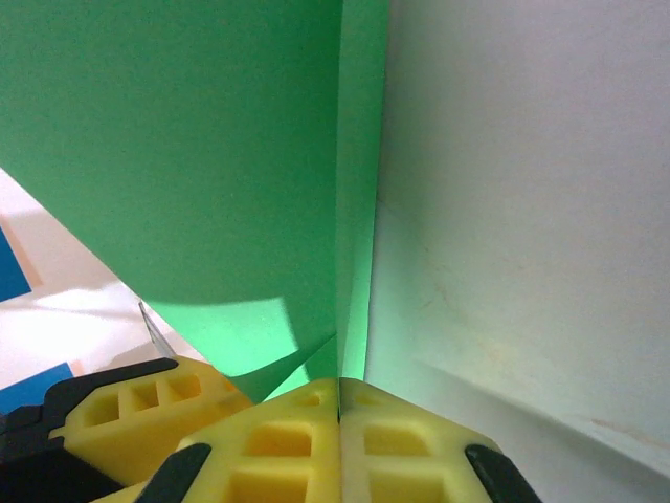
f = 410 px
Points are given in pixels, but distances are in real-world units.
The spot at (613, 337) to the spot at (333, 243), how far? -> ~6 cm
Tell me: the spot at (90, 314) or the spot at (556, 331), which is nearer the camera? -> the spot at (556, 331)
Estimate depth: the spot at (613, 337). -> ~7 cm
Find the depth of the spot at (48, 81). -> ~10 cm
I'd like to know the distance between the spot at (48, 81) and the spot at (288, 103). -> ~6 cm
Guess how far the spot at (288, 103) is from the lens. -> ~9 cm
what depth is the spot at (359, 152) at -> ~9 cm
